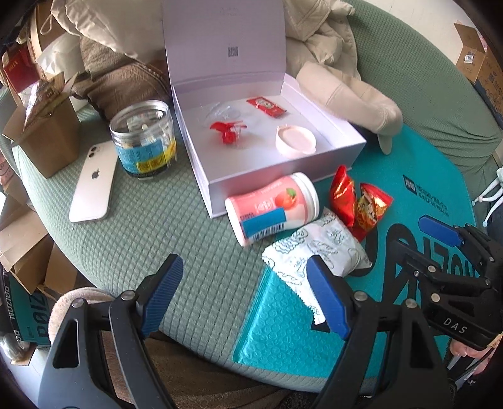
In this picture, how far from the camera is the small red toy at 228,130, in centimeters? The depth is 25.3 centimeters.
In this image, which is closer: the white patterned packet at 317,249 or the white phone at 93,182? I'd say the white patterned packet.
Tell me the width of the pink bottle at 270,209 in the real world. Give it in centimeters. Probably around 4.5 centimeters.
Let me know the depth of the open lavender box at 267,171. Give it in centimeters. I'd say 17.9 centimeters.
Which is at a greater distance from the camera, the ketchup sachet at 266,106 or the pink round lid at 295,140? The ketchup sachet.
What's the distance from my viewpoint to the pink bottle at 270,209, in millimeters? 167 millimeters or so.
